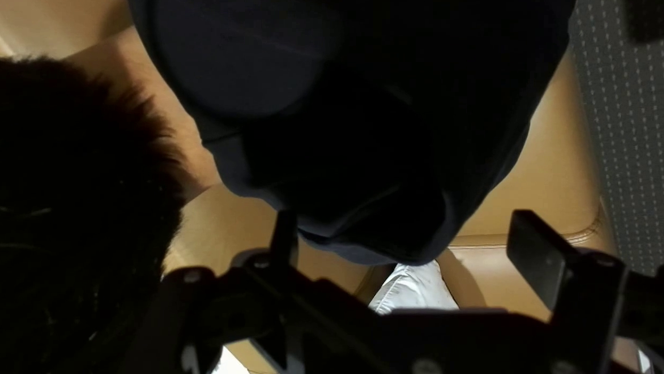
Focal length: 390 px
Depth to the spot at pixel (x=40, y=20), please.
57.8cm
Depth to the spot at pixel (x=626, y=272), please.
11.3cm
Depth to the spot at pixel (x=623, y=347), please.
105.5cm
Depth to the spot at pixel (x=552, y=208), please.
83.8cm
